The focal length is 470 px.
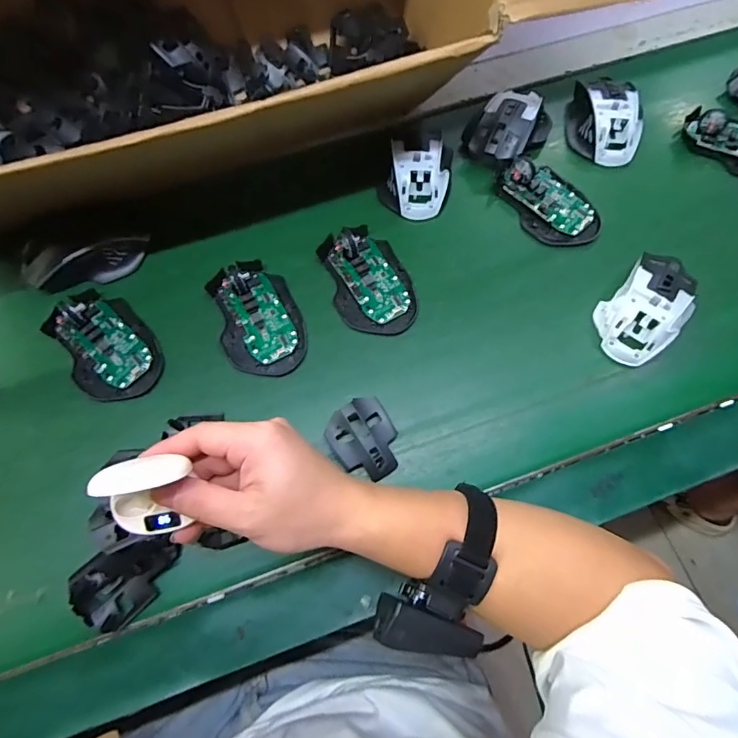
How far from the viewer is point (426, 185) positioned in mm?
471

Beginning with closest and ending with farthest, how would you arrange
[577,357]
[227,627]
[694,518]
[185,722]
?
1. [227,627]
2. [577,357]
3. [185,722]
4. [694,518]

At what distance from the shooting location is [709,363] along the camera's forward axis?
1.383 feet

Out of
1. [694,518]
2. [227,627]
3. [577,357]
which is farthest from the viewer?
[694,518]

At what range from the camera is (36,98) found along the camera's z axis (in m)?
0.45

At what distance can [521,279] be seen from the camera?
0.45 metres

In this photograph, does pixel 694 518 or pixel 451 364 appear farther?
pixel 694 518

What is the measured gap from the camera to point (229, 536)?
0.37 m

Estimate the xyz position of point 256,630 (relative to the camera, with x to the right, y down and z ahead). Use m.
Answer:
(-0.083, 0.194, 0.350)

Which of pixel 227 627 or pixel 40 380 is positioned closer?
pixel 227 627

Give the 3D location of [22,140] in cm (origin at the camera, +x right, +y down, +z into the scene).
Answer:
(-31.8, -20.9, 43.0)

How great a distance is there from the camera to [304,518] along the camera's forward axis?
11.28 inches

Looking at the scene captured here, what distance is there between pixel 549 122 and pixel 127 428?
522 mm

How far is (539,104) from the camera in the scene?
1.556 ft

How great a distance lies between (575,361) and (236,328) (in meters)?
0.31

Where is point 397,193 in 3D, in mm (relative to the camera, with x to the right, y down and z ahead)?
(28, -173, 464)

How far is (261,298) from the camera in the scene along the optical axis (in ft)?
1.43

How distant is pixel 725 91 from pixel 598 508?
1.634ft

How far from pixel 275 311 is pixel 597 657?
0.35m

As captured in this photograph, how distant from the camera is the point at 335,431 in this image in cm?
38.8

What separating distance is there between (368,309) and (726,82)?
496 millimetres

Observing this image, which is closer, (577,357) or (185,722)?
(577,357)

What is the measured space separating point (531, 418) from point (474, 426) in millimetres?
49
